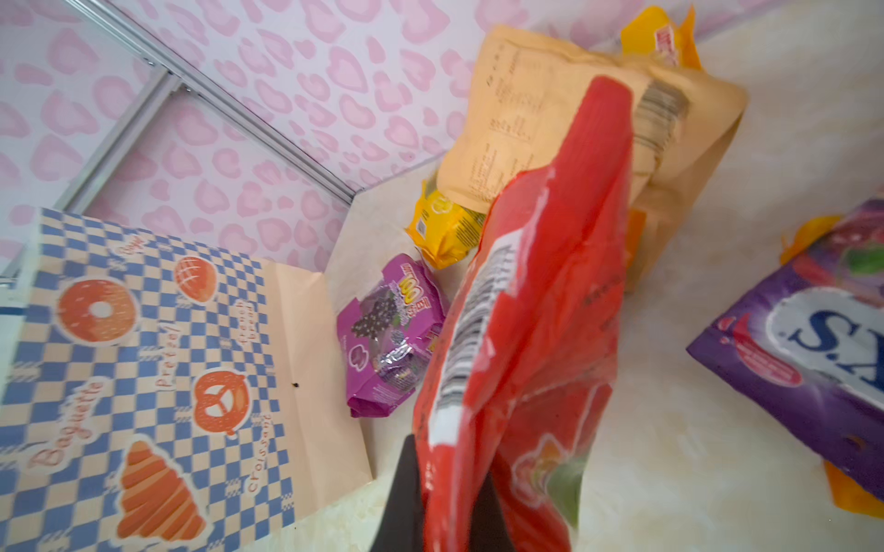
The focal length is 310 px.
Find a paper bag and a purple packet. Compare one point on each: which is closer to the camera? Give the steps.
Paper bag: at (164, 445), depth: about 23.6 cm
Purple packet: at (391, 324), depth: about 35.5 cm
Depths: 23.6 < 35.5
Answer: paper bag
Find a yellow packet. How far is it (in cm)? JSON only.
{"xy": [649, 37], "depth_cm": 28.4}
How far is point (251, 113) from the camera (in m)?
0.663
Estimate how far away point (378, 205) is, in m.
0.664
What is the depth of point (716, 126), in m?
0.197
